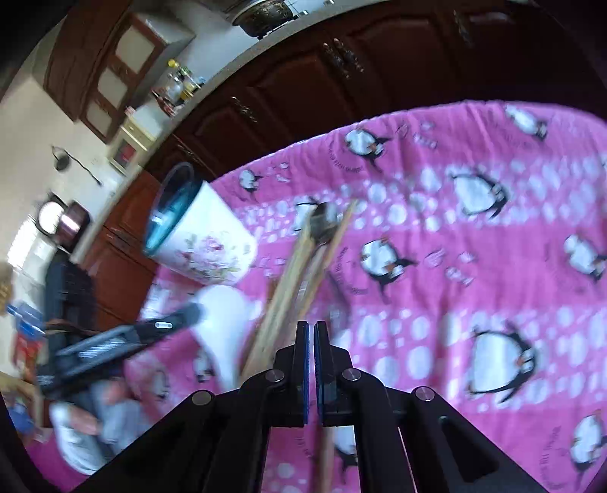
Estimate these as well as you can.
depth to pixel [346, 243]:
23cm
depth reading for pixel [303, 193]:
29cm
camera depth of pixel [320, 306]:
20cm
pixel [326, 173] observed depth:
26cm
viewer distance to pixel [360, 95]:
62cm
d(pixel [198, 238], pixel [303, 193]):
14cm
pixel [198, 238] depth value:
23cm
